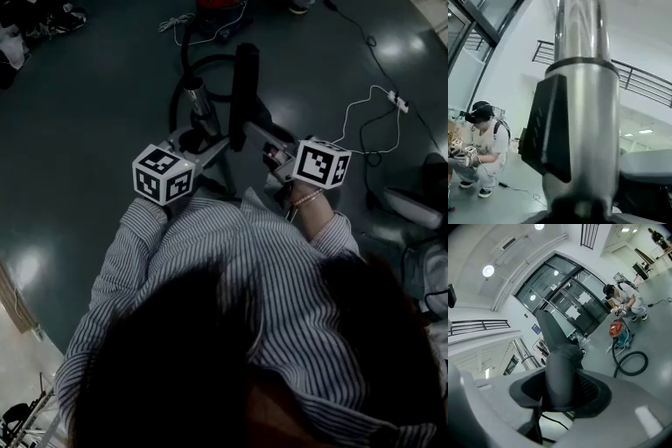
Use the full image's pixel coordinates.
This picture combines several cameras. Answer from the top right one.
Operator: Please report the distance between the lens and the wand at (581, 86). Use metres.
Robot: ~0.091 metres
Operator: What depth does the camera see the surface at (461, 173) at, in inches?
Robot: ~55.4 inches
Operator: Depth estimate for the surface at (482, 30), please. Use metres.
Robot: ~3.221 metres
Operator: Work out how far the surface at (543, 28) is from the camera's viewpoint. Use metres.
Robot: ~5.209 metres
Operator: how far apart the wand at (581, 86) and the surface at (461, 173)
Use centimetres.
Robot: ~183.7 centimetres
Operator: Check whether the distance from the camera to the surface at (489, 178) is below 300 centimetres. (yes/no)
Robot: yes
